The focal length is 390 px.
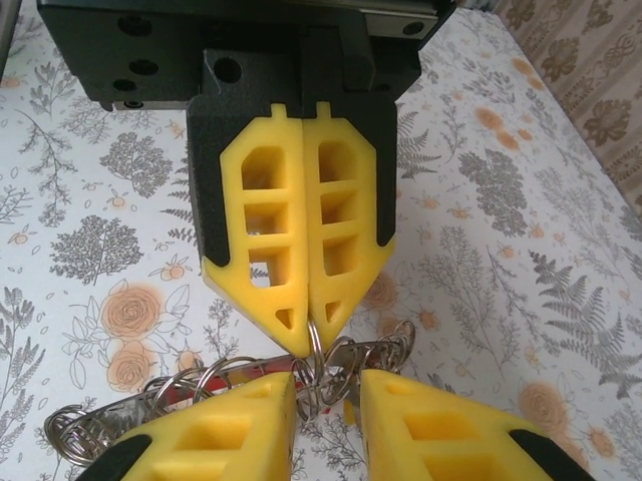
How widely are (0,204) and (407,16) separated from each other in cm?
33.3

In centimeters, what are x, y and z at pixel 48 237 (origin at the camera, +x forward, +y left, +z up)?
(29.4, 20.9, 0.2)

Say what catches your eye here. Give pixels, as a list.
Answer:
- wide flat grey metal keyring [171, 401]

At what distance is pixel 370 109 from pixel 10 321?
287 mm

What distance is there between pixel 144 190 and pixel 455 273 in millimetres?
294

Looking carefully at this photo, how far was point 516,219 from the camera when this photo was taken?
0.439 m

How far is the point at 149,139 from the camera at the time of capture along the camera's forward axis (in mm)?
364

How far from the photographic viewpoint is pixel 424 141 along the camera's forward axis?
466 mm

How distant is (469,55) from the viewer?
60.1 cm

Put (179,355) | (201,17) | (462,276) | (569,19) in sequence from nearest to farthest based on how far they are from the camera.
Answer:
(201,17) → (179,355) → (462,276) → (569,19)

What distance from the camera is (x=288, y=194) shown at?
96 millimetres

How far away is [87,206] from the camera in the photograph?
1.032 ft

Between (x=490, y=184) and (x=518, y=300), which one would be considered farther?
(x=490, y=184)

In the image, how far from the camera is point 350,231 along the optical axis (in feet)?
0.343

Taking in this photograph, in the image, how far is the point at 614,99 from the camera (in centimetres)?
55.4

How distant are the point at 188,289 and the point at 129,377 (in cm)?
7.3

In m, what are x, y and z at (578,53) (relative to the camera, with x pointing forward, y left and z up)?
(0.601, -0.395, 0.290)

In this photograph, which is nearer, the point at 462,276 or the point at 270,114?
the point at 270,114
